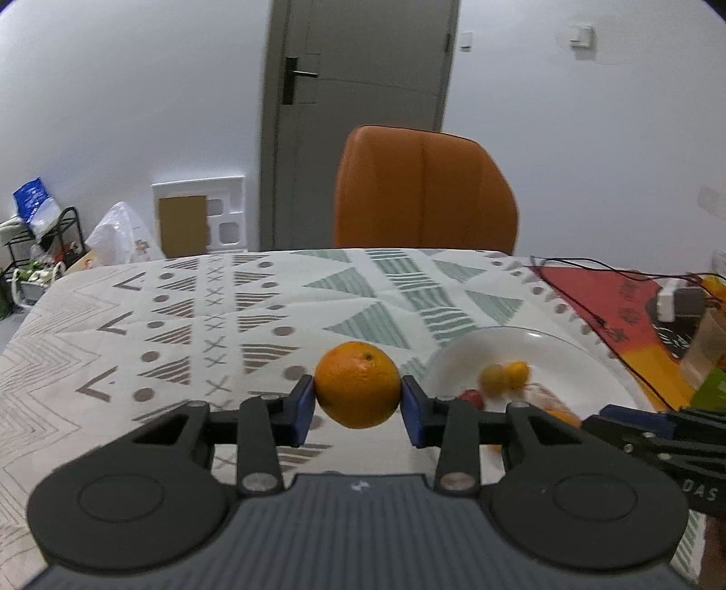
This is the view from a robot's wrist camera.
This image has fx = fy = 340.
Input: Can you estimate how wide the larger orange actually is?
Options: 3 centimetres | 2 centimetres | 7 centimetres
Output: 3 centimetres
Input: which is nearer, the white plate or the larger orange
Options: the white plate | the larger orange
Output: the larger orange
